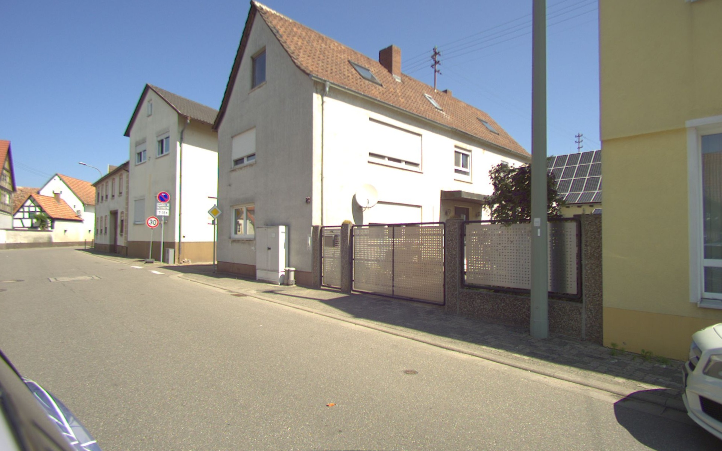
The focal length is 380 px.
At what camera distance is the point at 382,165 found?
504 inches

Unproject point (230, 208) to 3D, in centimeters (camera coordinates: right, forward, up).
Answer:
(-498, 1495, 62)

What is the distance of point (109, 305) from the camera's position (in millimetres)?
8087

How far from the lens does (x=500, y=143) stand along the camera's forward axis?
2011 centimetres

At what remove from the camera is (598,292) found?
5.38m

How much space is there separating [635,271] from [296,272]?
8.27 meters

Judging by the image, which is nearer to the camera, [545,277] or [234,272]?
[545,277]

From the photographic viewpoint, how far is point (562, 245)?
606cm

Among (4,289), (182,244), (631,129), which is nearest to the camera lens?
(631,129)

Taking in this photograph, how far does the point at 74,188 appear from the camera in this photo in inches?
2040

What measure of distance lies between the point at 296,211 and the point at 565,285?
741cm

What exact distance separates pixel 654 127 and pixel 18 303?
11.9 meters

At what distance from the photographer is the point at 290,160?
38.0 ft

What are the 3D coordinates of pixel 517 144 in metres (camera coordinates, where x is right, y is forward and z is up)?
(10.10, 23.38, 4.85)

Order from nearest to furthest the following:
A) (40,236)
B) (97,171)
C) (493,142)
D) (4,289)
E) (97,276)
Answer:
(4,289) < (97,276) < (493,142) < (97,171) < (40,236)

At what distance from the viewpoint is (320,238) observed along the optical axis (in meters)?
10.5

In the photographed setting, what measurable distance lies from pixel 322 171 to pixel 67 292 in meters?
7.34

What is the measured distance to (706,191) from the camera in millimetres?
4562

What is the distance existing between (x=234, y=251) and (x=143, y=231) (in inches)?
478

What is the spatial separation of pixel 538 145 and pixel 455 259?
2.48 meters

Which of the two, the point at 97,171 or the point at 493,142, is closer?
the point at 493,142

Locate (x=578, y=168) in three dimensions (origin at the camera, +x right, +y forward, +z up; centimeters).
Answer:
(1885, 3169, 462)

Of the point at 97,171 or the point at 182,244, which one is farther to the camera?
the point at 97,171
